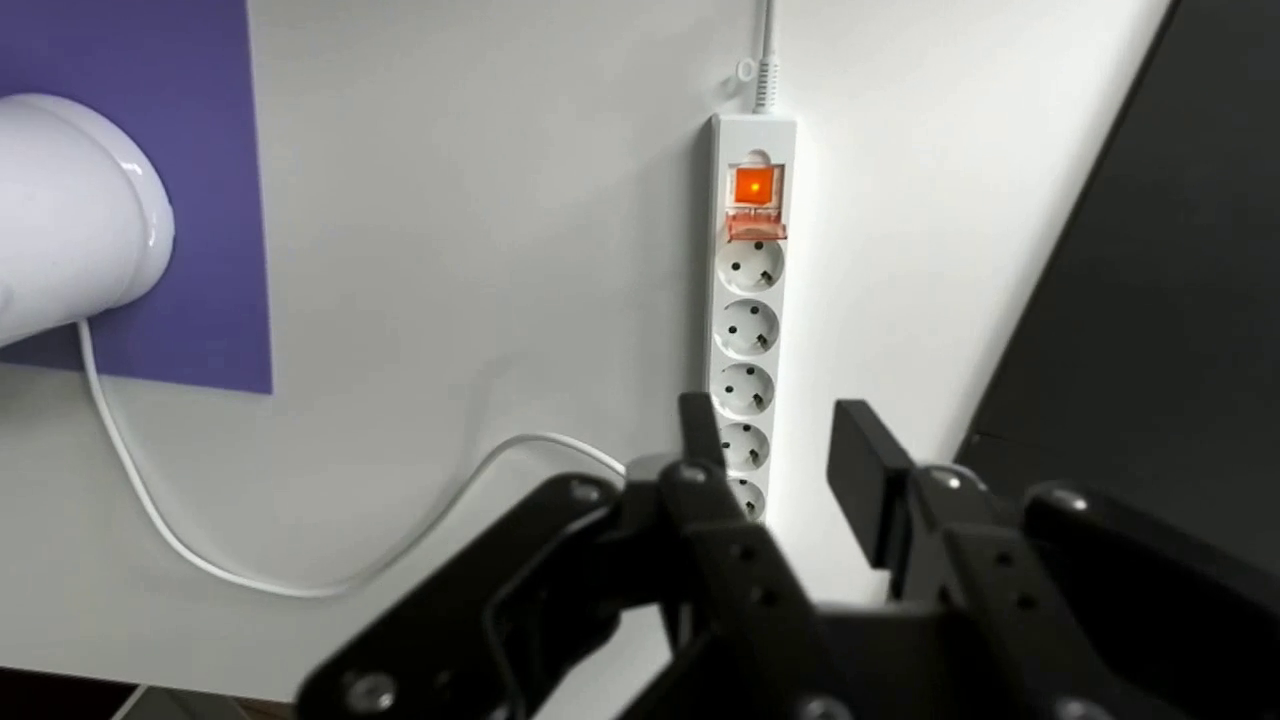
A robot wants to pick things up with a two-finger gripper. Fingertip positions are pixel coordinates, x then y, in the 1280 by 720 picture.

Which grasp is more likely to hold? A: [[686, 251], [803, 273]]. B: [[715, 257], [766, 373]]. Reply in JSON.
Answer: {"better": "A", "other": "too_narrow"}

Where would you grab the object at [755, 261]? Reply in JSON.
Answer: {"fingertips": [[691, 320], [793, 321]]}

